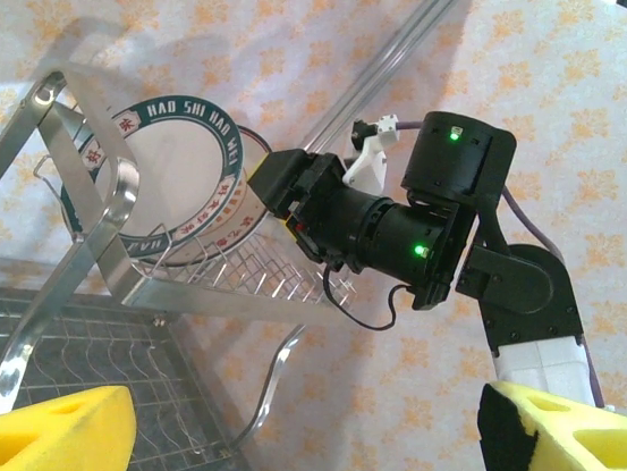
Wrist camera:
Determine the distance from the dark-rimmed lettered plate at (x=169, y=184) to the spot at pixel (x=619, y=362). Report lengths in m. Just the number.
0.618

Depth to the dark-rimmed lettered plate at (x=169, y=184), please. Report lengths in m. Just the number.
0.411

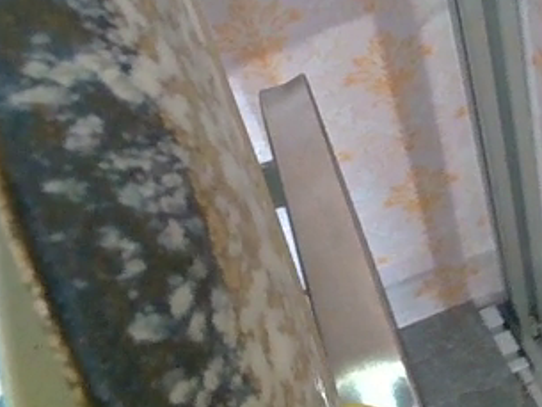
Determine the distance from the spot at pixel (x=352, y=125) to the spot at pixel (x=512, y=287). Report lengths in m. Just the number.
0.235

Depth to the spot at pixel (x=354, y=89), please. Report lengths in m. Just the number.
0.459

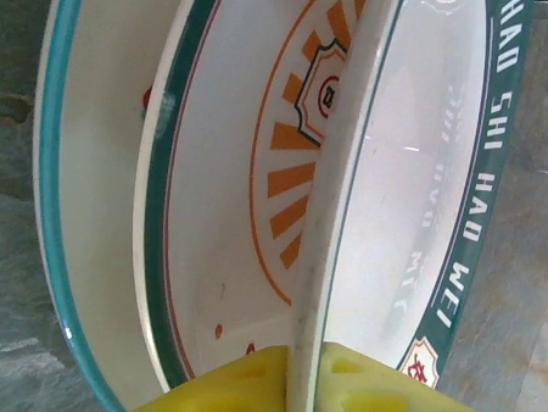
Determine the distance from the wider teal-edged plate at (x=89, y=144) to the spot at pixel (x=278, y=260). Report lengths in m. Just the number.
0.064

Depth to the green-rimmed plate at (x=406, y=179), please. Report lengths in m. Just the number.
0.161

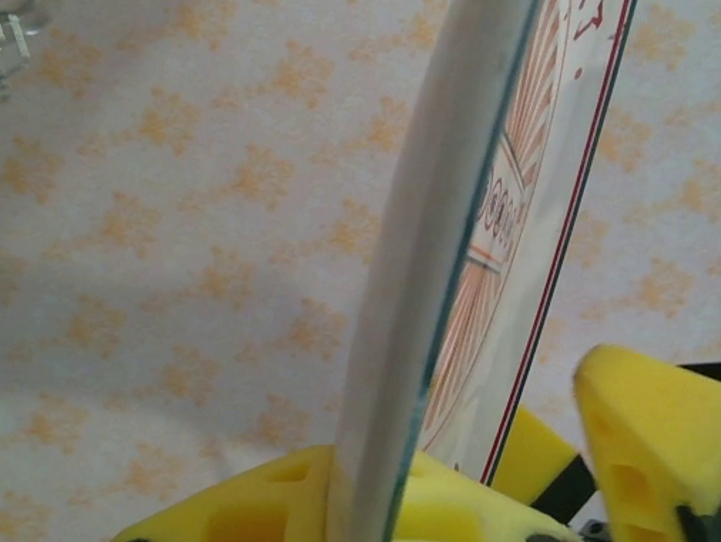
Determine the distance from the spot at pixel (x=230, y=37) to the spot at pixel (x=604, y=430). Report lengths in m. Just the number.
0.445

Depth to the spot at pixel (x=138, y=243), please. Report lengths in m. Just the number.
0.478

